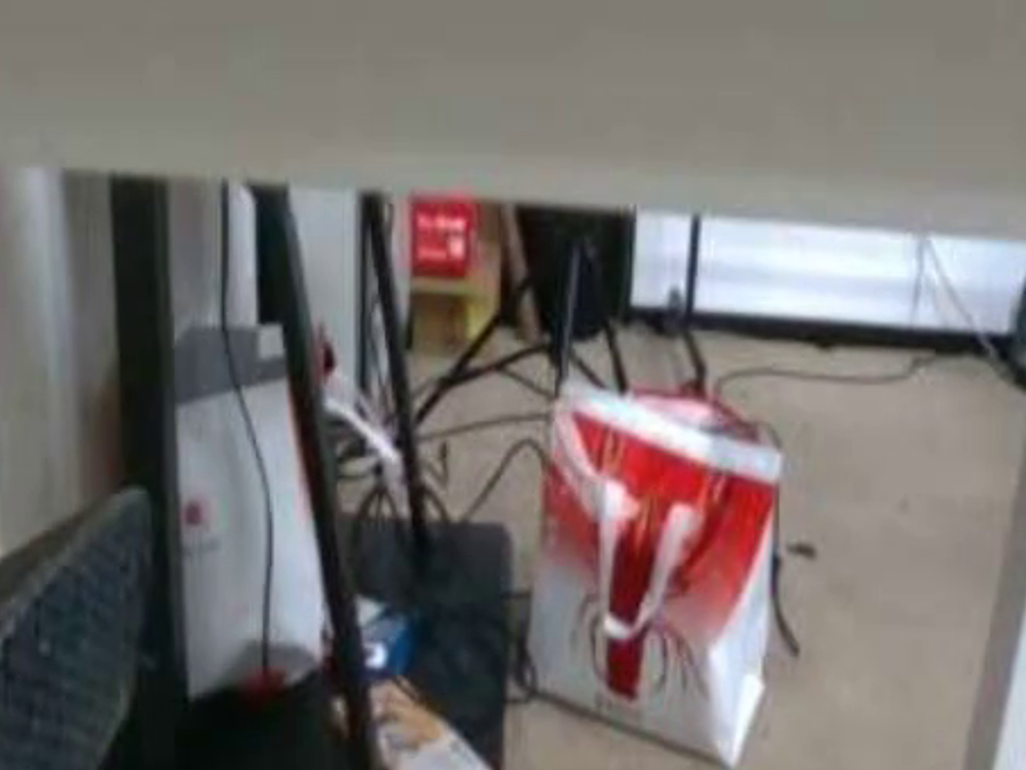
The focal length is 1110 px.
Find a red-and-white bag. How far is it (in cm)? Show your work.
Position in the image: (662, 490)
Opposite edges: (538, 564), (770, 588)
Span in the image = sqrt((770 - 538)**2 + (588 - 564)**2) = 233 px
Physical span ~ 29.1 cm
Distance from the camera = focal length * physical span / span in the image = 1110 * 29.1 / 233 = 138.6 cm
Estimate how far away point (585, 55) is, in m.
0.22
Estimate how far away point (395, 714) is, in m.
1.22
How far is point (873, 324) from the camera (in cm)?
301.0
